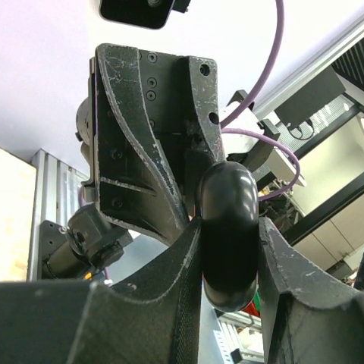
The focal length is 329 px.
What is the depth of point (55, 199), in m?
0.642
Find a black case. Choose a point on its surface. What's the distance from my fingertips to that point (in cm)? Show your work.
Where the fingertips would meet: pixel (231, 224), depth ≈ 14.9 cm
Black case: pixel (228, 194), depth ≈ 13.1 cm
Ahead = object depth - fingertip depth = 13.1 - 14.9 = -1.8 cm
Right of the fingertips ≈ -0.2 cm
Down from the fingertips ≈ -1.5 cm
Straight-line distance = √(ahead² + right² + down²) = √((-1.8)² + (-0.2)² + (-1.5)²) = 2.4 cm
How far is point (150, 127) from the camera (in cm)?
17.7
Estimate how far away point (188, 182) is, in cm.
19.1
